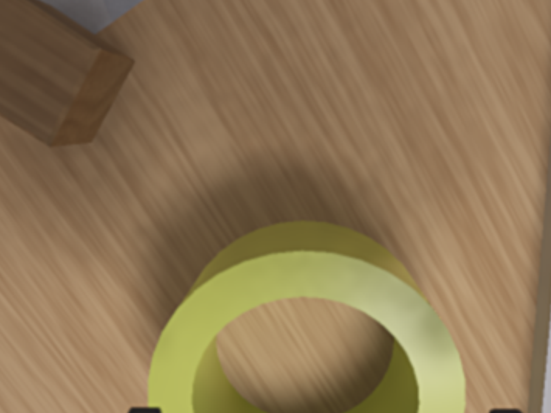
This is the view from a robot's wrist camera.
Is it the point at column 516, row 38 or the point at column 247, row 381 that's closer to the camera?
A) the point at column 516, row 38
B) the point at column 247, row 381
A
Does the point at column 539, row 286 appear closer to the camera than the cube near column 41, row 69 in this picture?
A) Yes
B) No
B
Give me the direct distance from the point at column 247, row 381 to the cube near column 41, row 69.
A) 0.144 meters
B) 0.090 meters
A
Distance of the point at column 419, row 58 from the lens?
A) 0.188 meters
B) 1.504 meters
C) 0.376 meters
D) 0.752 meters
A
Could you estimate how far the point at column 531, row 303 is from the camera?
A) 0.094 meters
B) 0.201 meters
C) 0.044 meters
B
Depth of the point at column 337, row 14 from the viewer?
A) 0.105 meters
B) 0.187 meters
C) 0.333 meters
B
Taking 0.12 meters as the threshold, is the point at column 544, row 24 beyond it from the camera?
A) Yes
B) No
A
